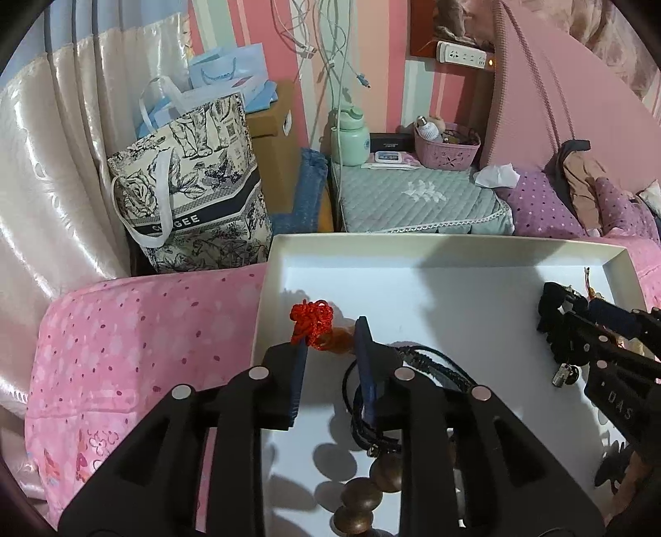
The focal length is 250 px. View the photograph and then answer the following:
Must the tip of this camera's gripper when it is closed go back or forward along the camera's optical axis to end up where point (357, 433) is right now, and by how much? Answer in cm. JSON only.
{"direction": "back", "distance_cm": 2.6}

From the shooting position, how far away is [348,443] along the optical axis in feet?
0.357

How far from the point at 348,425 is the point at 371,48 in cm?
74.0

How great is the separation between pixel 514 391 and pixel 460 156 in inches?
27.33

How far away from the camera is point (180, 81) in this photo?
0.475 m

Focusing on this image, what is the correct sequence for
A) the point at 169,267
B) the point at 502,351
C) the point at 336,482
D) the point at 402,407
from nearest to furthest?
the point at 402,407
the point at 336,482
the point at 502,351
the point at 169,267

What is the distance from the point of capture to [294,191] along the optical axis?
0.647 meters

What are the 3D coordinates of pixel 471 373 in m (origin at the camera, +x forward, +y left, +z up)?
(0.122, -0.082, -0.064)

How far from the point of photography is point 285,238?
0.139m

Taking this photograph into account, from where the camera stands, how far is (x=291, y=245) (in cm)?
14.3

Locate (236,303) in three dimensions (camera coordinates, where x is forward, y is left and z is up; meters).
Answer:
(0.153, 0.059, -0.025)

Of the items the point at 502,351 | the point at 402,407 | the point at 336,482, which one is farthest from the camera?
the point at 502,351

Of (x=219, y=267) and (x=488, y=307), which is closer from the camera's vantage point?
(x=488, y=307)

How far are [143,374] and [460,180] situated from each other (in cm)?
79.0

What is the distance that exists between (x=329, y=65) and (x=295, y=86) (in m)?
0.110

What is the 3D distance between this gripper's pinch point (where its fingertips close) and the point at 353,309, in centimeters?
2.4

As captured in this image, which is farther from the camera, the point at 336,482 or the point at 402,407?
the point at 336,482

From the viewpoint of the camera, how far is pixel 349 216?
23.12 inches

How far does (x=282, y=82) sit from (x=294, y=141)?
0.569 feet

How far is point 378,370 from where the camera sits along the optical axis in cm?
8.2

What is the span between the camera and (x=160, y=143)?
268mm

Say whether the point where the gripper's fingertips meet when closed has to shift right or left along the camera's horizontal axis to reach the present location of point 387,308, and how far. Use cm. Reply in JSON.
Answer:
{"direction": "right", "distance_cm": 3.4}

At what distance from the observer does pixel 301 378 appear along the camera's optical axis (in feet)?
0.277

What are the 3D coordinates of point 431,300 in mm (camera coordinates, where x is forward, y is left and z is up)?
(147, -62, -23)

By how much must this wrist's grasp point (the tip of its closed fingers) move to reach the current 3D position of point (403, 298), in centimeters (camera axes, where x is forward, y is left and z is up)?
(1.9, -4.4, 1.4)

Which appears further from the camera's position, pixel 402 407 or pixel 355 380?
pixel 355 380

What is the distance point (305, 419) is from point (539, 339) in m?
0.159
